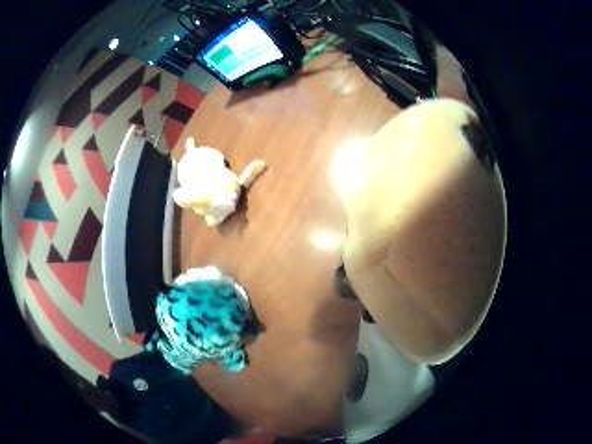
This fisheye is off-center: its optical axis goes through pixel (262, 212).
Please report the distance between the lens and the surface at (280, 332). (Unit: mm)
103mm
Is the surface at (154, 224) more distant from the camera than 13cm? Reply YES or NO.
YES
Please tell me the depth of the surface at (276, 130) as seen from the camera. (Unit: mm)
146mm
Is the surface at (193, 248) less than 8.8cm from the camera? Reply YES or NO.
NO
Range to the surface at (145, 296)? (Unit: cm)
15.1cm
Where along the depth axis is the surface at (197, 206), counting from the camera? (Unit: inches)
4.9in
